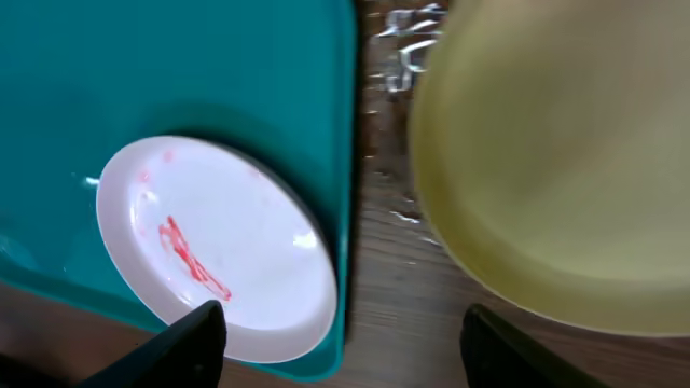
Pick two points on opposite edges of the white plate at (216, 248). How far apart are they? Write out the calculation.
Physical span ≈ 18.9 cm
Edges: (98, 180), (334, 310)
Span in pixels = √((334 − 98)² + (310 − 180)²) = 269 px
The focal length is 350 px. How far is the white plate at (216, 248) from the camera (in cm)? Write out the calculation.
Distance from the camera = focal length × physical span ÷ span in pixels = 350 × 18.9 ÷ 269 = 24.6 cm
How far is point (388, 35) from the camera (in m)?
0.17
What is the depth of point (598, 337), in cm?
20.2
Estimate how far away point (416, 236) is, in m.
0.21
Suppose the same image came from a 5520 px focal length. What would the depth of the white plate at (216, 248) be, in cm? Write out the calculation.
Distance from the camera = focal length × physical span ÷ span in pixels = 5520 × 18.9 ÷ 269 = 387.8 cm
